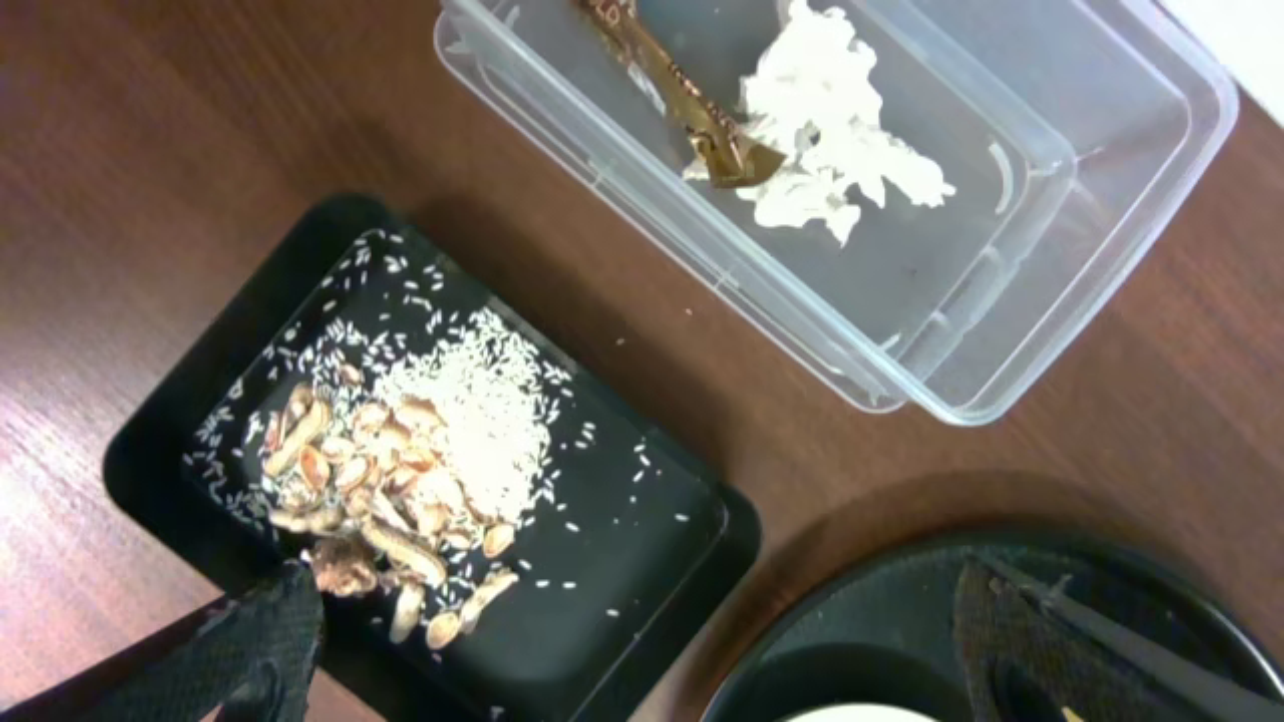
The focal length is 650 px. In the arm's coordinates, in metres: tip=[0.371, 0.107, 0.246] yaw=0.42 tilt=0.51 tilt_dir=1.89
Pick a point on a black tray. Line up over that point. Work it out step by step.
Black tray: at (558, 660)
Going straight down, the gripper lands at: (614, 450)
Offset right in the picture ≈ -0.028 m
Offset up in the picture ≈ -0.112 m
Picture right, in the arm's axes = (cos(yaw), sin(yaw)) = (cos(0.42), sin(0.42)) = (0.913, 0.408)
Picture up, in the arm's axes = (-sin(yaw), cos(yaw)) = (-0.408, 0.913)
Move = offset right × picture right + offset up × picture up = -0.028 × (0.913, 0.408) + (-0.112) × (-0.408, 0.913) = (0.020, -0.114) m
Target = tip + move = (0.371, 0.107) + (0.020, -0.114) = (0.391, -0.007) m
Length of the move = √(0.020² + (-0.114)²) = 0.116 m
Already lined up (within 0.02 m)? 0.116 ≥ 0.02, so no
